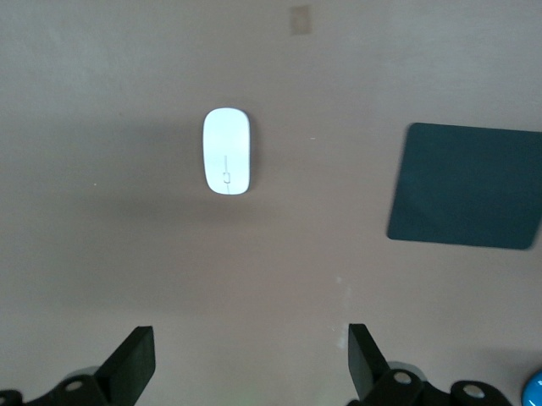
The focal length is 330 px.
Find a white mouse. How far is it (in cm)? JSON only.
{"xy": [226, 126], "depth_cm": 41.3}
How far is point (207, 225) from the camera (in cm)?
47.8
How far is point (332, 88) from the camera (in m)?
0.406
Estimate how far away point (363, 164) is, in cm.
44.1
